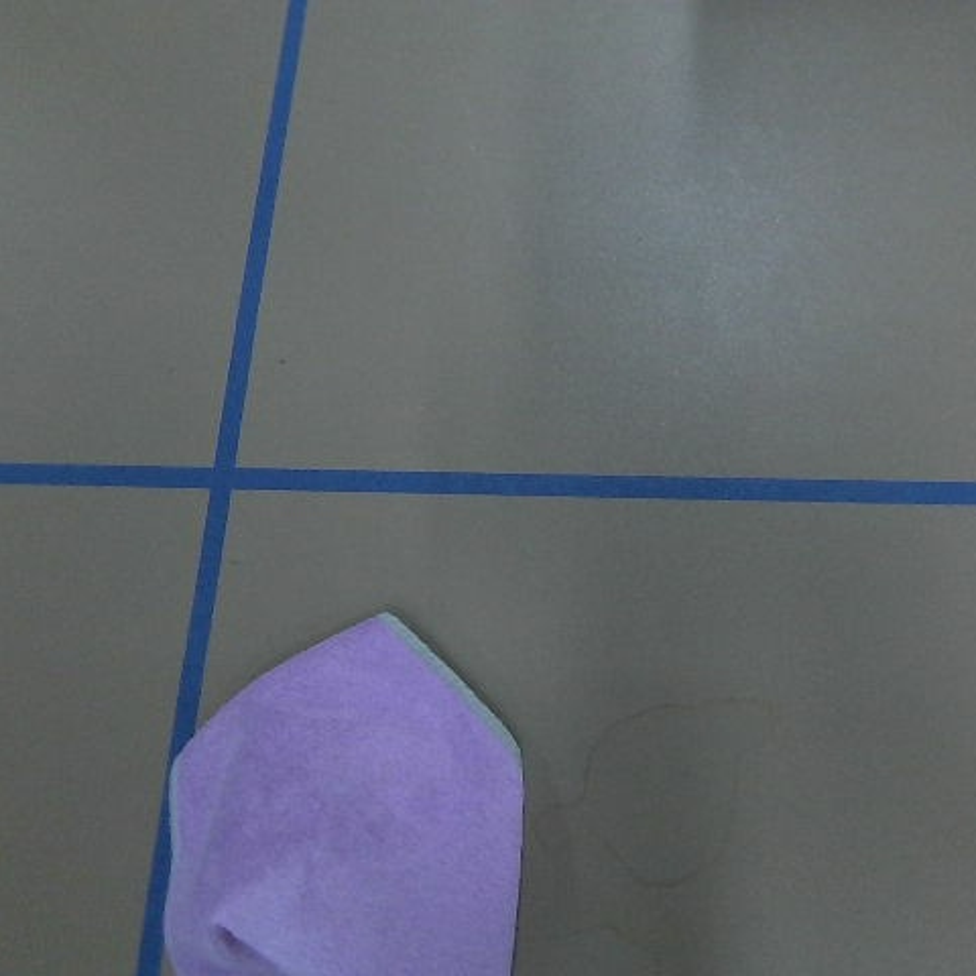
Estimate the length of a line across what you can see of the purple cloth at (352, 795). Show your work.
Physical span: about 14.5 cm
Edge pixels: (171, 795), (521, 795)
Span in the image = 521 - 171 = 350 px
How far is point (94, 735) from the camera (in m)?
0.40
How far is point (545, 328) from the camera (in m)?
0.43
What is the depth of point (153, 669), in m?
0.41
